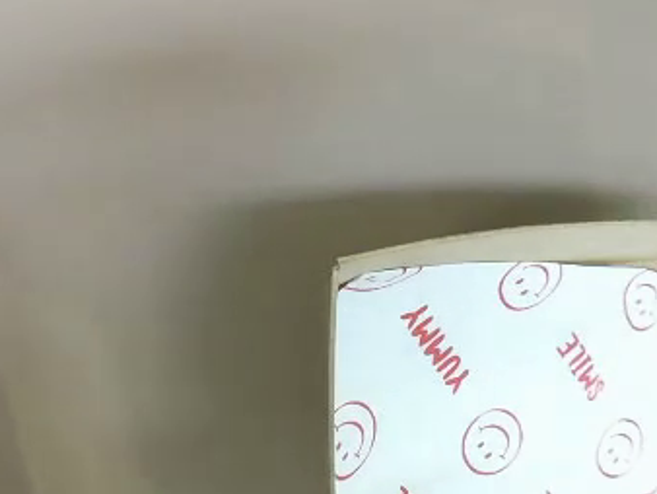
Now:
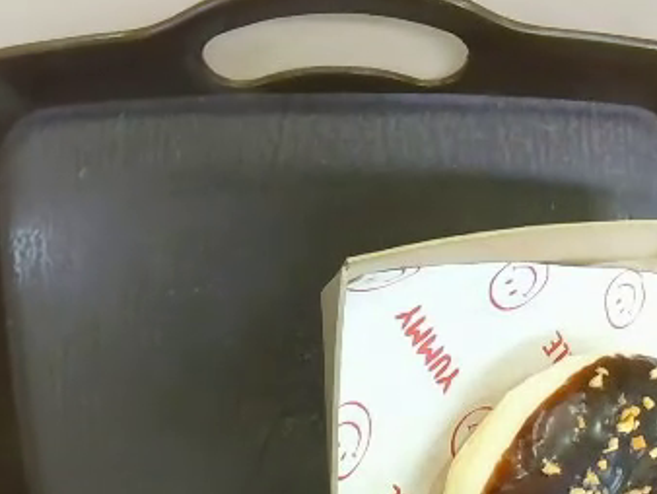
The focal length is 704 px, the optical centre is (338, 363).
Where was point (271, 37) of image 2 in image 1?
out of view
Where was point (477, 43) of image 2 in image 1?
out of view
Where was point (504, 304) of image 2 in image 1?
moved
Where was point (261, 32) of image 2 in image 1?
out of view
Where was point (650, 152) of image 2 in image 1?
out of view
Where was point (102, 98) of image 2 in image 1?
out of view
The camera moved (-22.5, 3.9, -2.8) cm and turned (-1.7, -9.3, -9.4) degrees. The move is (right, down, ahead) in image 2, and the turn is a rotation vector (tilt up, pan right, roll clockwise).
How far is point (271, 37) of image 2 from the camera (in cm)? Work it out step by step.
Same point in image 1: out of view, so can't triangulate
Depth by eye ≈ 22.0 cm
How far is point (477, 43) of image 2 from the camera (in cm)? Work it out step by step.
Same point in image 1: out of view, so can't triangulate
Depth by eye ≈ 20.2 cm
